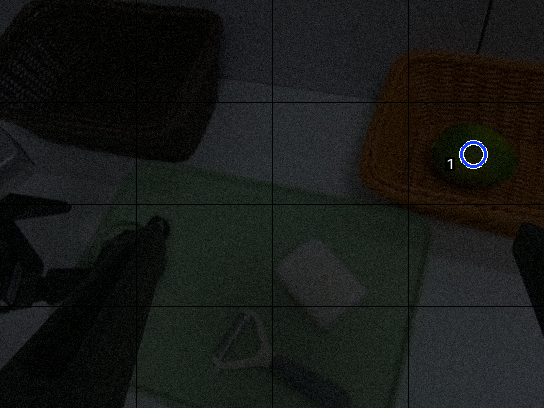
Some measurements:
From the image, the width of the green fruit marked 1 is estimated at 8.1 centimeters.
